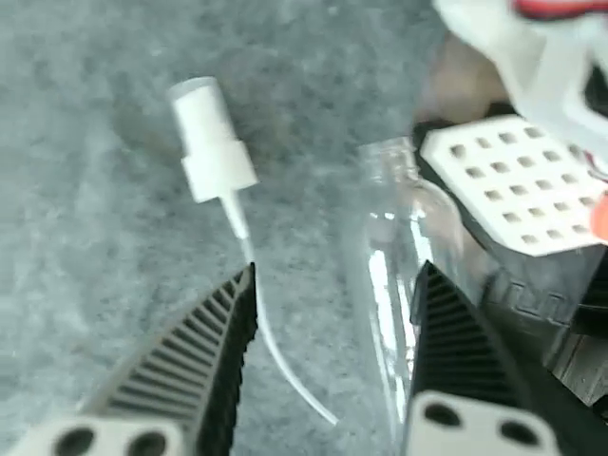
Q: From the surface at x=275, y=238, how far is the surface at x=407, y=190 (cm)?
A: ~5.4 cm.
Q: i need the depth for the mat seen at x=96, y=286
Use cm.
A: ~17.7 cm.
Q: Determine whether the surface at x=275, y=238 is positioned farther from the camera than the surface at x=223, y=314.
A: Yes.
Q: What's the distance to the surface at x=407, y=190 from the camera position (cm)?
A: ~15.9 cm.
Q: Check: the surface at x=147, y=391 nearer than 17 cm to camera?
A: Yes.
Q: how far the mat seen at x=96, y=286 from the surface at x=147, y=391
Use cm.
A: ~10.8 cm.
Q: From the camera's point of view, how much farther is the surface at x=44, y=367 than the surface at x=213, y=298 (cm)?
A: ~7.3 cm.
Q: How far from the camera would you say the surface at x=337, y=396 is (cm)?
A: ~18.1 cm.
